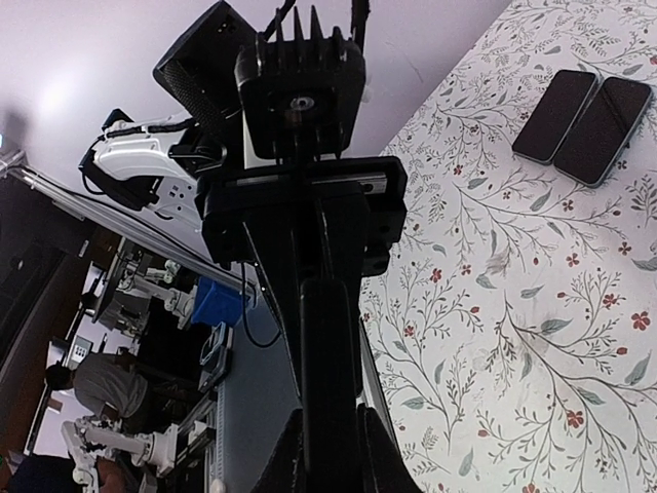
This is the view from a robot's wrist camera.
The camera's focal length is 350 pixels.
From where the picture was taken, point (x=451, y=408) is about 318 millimeters away.
Measured from the camera, point (x=429, y=341) is 385 millimeters away.
Point (x=441, y=428) and point (x=397, y=212) differ in depth, and the closer of them is point (x=397, y=212).
Relative to the camera, point (x=340, y=249) sits at a depth of 139 millimeters.
Point (x=493, y=297) appears at a camera distance of 340 millimeters.
